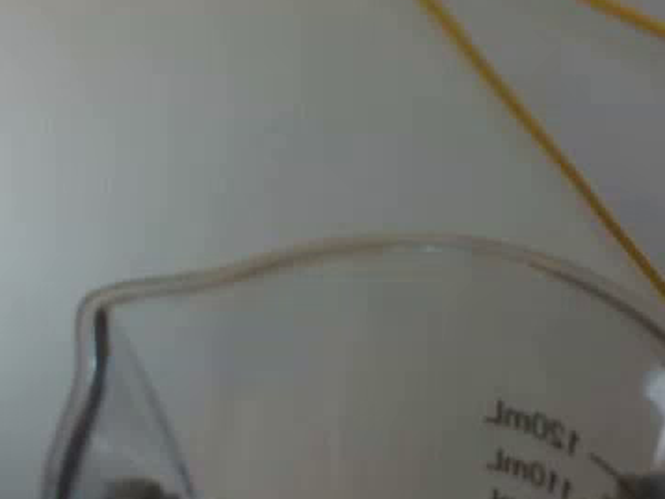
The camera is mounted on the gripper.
**Question:** please estimate depth for the spot at pixel [405, 184]
A) 66.3 centimetres
B) 44.2 centimetres
C) 149.2 centimetres
D) 99.4 centimetres
**Answer:** D

**Question:** How far off is the spot at pixel [430, 58] from whoever took this picture?
A) 94.5 centimetres
B) 184.9 centimetres
C) 48.3 centimetres
D) 361.7 centimetres
**Answer:** A

**Question:** Camera-to-spot at pixel [342, 182] range?
A) 99.3 centimetres
B) 60.6 centimetres
C) 36.9 centimetres
**Answer:** A

**Question:** how far away is the spot at pixel [97, 160] from the camera in this shot
A) 149.5 centimetres
B) 97.6 centimetres
**Answer:** B

**Question:** Give me the range from the camera to the spot at pixel [331, 175].
A) 99.1 centimetres
B) 67.9 centimetres
**Answer:** A

**Question:** In this photo, does the spot at pixel [359, 69] lie less than 200 centimetres from the point the shot was taken from?
A) Yes
B) No
**Answer:** A

